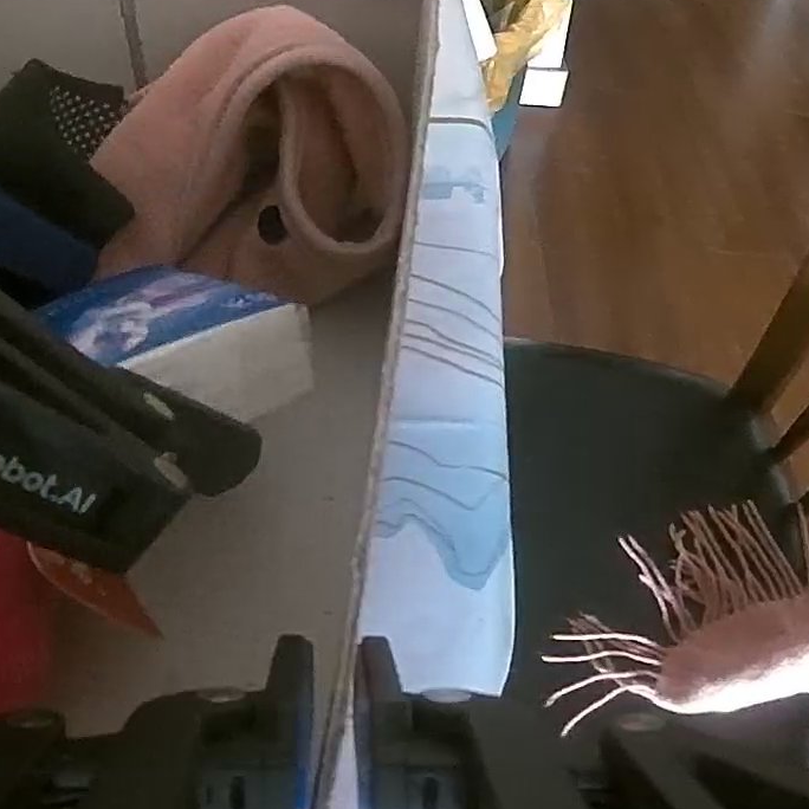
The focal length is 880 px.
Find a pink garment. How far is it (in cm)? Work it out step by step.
Location: (258, 162)
Endpoints: (113, 130), (408, 169)
Size in pixels = sqrt((408 - 113)^2 + (169 - 130)^2) = 298 px
True size: about 8.5 cm
Distance = focal length * true size / size in pixels = 880 * 8.5 / 298 = 25.1 cm
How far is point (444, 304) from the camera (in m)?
0.286
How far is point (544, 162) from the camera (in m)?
1.402
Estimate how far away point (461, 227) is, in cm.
30.6
